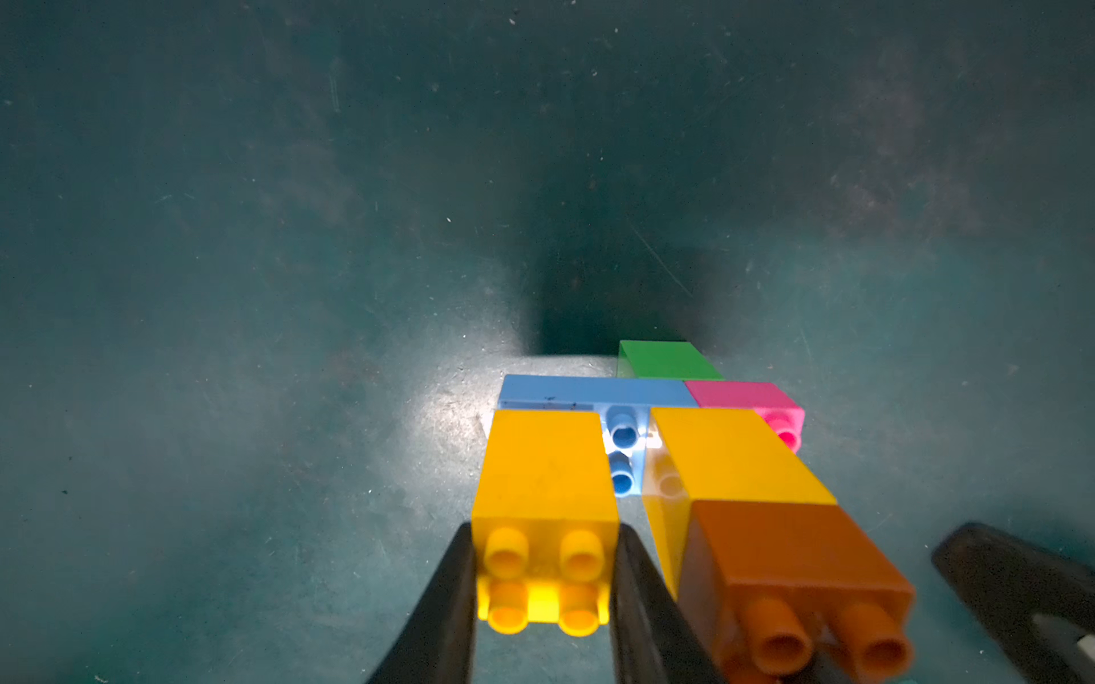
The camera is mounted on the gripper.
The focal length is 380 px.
Prompt: Looking at the picture, what's the actual width of the yellow brick near (x=545, y=516) in centimeters? Reply in plain English.
Response: Close to 3.1 centimetres.

Prompt: For my depth test, please say which of the yellow brick near (x=545, y=516) and the pink brick near (x=762, y=397) is the farther object. Reply in plain English.
Response: The more distant is the pink brick.

Prompt: How far is the green brick near (x=648, y=359) from where the picture was taken in centimeters? Reply in plain English.
Response: Its depth is about 14.9 centimetres.

